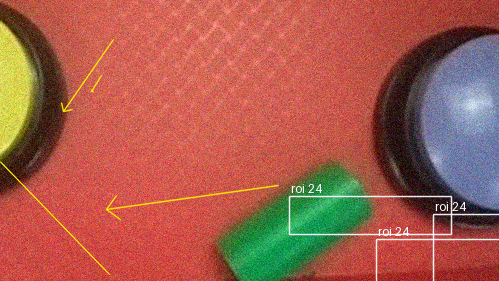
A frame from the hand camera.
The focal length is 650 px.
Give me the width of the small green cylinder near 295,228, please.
about 2.9 centimeters

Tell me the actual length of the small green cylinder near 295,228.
about 6.1 centimeters

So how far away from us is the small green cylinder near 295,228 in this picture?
about 25.4 centimeters

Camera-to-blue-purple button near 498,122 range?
about 24.4 centimeters

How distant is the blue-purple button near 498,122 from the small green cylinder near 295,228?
about 8.7 centimeters

